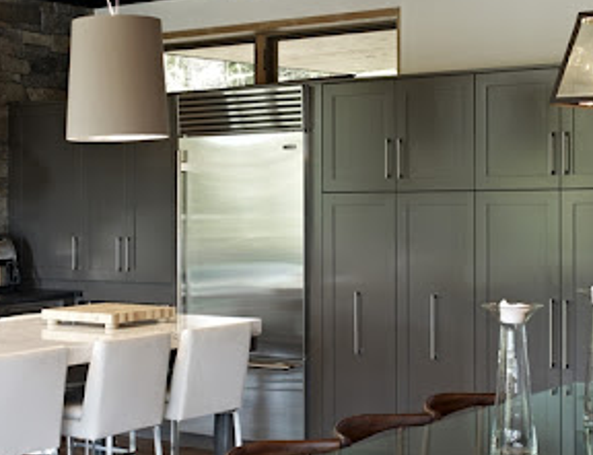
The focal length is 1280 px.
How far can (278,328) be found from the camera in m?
7.31

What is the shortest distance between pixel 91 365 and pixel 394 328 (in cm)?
222

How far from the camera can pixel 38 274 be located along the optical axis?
8.39 meters

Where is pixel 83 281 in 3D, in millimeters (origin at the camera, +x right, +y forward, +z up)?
(-1364, 8157, -343)

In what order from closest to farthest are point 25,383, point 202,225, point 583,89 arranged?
point 583,89 < point 25,383 < point 202,225

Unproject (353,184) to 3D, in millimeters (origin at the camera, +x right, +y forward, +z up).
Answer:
(310, 7024, 237)

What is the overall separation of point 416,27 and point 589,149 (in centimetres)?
152

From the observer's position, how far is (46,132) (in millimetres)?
8297

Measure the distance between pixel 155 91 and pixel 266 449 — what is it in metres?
2.37

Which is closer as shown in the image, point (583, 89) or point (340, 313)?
point (583, 89)

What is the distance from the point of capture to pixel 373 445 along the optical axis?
3.89m

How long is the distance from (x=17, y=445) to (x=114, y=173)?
11.3 ft

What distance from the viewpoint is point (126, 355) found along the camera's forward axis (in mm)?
5206

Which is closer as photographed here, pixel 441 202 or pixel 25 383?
pixel 25 383

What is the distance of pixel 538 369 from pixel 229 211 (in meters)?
2.07

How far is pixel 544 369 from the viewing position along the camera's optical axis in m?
6.41

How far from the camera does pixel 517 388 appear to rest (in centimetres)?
355

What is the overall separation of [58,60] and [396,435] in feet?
17.8

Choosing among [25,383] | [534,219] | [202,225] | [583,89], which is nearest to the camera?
[583,89]

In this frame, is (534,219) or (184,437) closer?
(534,219)

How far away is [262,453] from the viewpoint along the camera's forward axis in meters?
3.78

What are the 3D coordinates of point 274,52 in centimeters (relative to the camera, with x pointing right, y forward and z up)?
(-14, 813, 111)

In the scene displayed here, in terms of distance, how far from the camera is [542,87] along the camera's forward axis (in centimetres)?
639
